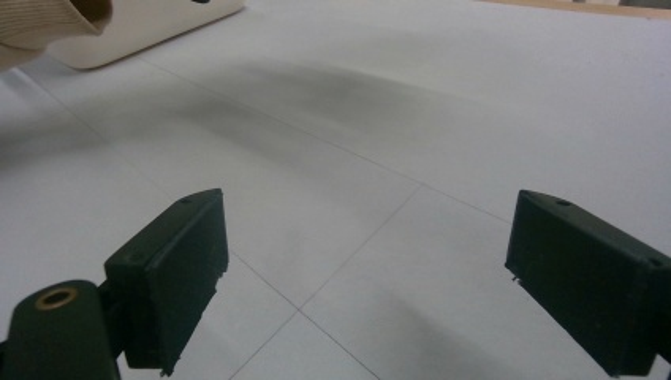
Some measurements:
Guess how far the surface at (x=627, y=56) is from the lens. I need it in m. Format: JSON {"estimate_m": 0.265}
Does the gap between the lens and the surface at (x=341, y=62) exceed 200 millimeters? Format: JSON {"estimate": true}
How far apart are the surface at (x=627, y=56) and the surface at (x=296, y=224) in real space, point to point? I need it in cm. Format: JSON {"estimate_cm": 28.9}
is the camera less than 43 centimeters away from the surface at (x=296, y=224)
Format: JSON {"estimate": true}
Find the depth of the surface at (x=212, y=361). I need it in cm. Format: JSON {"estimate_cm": 12.9}
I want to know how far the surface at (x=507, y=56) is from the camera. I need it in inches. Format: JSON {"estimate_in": 11.3}
